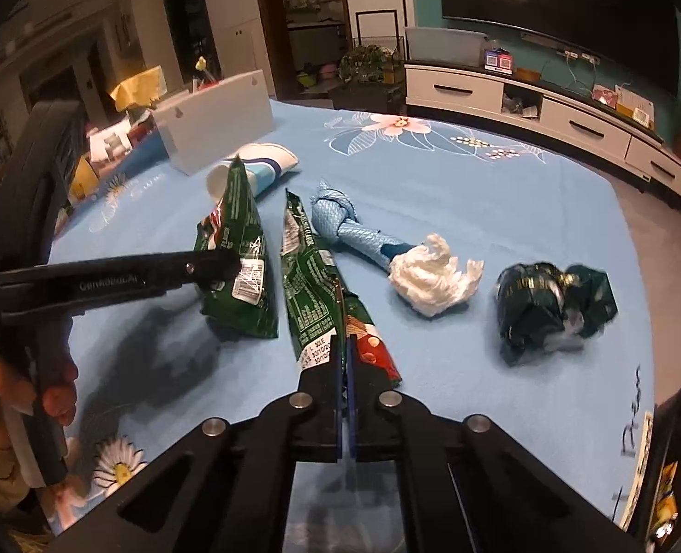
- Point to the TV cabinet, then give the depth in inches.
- (534, 97), 41.6 in
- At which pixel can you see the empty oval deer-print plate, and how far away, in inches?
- Not found.
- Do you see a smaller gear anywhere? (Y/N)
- N.
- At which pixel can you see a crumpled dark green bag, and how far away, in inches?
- (552, 304), 4.3 in
